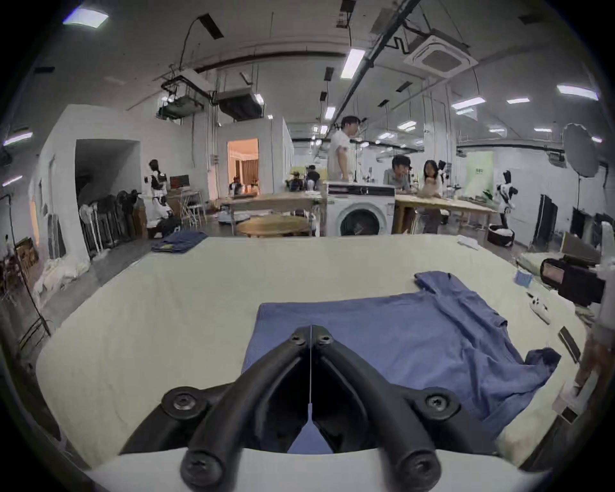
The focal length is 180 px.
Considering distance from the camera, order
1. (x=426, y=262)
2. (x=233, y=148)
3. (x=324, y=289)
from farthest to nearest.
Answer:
(x=233, y=148) → (x=426, y=262) → (x=324, y=289)

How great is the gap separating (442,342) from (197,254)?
3.032 feet

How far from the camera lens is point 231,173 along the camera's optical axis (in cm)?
578.7

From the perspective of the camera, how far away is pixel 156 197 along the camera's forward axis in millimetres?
2566

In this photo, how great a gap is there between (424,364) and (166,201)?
4.143 m

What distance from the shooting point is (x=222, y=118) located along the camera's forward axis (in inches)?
196.71

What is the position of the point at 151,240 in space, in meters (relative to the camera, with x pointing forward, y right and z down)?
(2.695, -3.016, -0.121)

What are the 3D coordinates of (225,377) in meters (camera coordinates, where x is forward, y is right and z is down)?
(0.243, -0.142, 0.226)

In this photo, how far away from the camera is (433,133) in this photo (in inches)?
180.40

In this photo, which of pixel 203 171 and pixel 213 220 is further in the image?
pixel 203 171

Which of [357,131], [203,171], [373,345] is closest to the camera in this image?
[373,345]

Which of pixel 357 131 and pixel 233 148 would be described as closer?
pixel 357 131

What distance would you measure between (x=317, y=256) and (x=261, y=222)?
1.265m

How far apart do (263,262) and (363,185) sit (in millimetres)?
1040

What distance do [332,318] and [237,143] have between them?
6.847 metres

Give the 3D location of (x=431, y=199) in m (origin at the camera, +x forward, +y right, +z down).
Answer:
(1.687, 1.372, -0.525)

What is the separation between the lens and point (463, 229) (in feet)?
10.954

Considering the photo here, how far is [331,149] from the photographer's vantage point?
1.951 m

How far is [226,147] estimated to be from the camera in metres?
5.287

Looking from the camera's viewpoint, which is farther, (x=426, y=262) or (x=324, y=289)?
(x=426, y=262)

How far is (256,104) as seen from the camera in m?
4.278

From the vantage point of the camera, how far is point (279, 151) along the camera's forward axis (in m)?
5.544

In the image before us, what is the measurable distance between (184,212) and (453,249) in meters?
4.824
